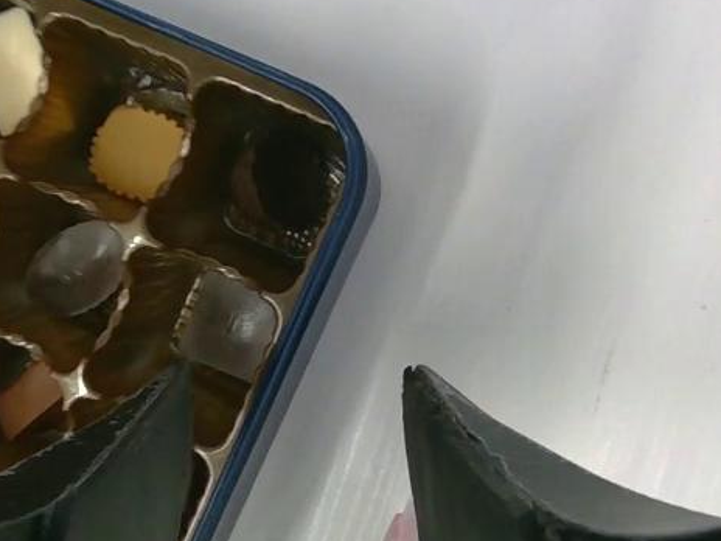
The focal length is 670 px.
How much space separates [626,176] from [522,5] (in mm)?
57

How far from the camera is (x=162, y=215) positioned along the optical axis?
16.7 centimetres

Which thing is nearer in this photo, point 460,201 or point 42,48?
point 42,48

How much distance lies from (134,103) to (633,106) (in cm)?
14.2

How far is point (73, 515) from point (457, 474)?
5.0cm

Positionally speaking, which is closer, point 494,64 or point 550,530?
point 550,530

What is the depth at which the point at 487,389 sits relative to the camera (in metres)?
0.21

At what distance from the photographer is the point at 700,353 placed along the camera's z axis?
201 millimetres

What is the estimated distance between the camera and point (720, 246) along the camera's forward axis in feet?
0.65

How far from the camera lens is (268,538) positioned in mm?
215

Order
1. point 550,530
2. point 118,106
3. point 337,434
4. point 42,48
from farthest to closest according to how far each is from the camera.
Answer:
point 337,434 > point 118,106 > point 42,48 > point 550,530

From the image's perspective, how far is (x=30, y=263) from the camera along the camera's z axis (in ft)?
0.60

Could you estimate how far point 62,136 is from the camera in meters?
0.18

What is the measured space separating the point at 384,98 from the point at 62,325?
0.12 metres

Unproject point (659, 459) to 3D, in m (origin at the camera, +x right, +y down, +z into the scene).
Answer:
(0.088, 0.056, 0.203)

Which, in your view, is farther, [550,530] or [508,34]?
[508,34]

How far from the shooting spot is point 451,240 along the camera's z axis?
205mm

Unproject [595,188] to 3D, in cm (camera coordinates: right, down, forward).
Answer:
(6.7, -2.3, 20.1)

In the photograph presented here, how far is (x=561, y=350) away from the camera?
0.20 metres

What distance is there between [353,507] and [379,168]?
107 mm

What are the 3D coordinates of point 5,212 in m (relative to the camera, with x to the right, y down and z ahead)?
(-0.094, -0.016, 0.171)

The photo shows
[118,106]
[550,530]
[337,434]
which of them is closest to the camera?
[550,530]

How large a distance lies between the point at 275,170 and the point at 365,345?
6.1cm
